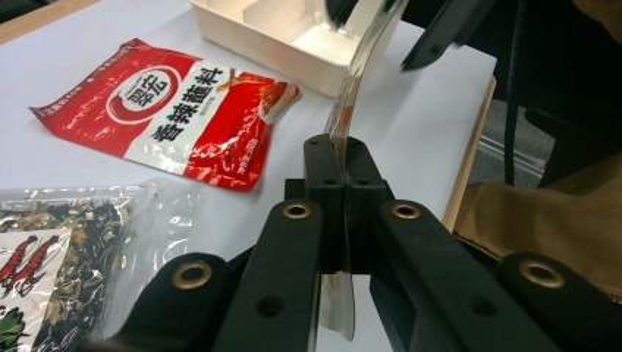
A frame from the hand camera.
[request] Quick one: depth of the spot at x=364, y=131? Give it in inches. Reply in plain English.
[reply] Estimated at 13 inches.
[request] What's the distance from my viewpoint to the spot at x=34, y=285? Give it in inches. Reply in plain English.
[reply] I'd say 8 inches.
[request] Give me the depth of the spot at x=235, y=85. Give it in inches. Reply in plain English.
[reply] Its depth is about 13 inches.
[request] distance from camera to the spot at x=87, y=314? Give it in inches. Reply in plain English.
[reply] Roughly 8 inches.
